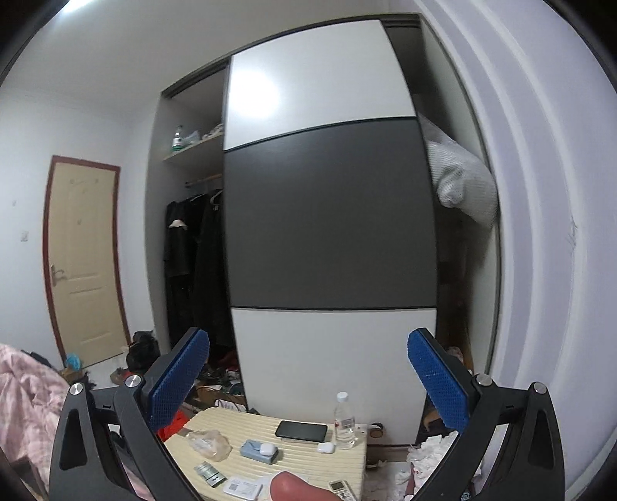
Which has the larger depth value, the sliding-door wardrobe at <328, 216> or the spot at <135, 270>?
the spot at <135, 270>
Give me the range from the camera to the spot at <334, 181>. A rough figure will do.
64 centimeters
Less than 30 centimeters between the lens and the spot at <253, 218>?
no
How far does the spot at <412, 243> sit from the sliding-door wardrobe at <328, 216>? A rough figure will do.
24 centimeters
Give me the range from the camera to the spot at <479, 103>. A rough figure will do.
43 centimeters
